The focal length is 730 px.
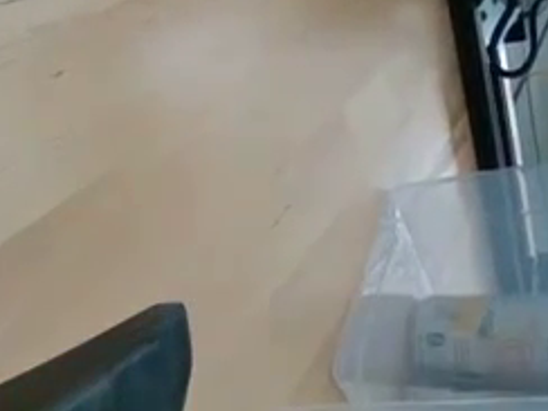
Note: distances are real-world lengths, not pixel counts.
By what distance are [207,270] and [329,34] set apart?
16.8cm

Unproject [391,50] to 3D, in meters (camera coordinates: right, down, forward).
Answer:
(0.079, -0.103, 0.479)

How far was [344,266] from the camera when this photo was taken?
399 millimetres

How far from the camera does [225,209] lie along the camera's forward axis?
0.996 feet

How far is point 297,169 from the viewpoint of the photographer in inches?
14.13

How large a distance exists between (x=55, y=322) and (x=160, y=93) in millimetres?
92

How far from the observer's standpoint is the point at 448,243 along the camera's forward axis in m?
0.401

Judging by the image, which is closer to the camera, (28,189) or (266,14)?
(28,189)

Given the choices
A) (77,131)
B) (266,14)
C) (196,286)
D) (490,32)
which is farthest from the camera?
(490,32)

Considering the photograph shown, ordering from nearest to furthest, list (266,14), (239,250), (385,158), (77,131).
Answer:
(77,131), (239,250), (266,14), (385,158)

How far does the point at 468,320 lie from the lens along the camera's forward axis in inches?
13.82

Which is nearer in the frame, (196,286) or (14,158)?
(14,158)

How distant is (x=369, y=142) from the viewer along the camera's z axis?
44.0 cm

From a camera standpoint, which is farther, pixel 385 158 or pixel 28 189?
pixel 385 158

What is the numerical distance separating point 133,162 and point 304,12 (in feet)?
0.516

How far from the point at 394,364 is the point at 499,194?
117 millimetres

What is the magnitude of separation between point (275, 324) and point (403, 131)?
0.690ft

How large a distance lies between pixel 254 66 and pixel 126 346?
0.254 metres

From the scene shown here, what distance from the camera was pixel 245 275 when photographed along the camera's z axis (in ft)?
1.030

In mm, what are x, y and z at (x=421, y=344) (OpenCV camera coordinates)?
(75, 70, 362)

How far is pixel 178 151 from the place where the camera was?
0.280 metres

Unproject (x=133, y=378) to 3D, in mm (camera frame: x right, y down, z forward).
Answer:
(-16, 20, 89)

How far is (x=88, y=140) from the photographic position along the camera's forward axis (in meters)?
0.241
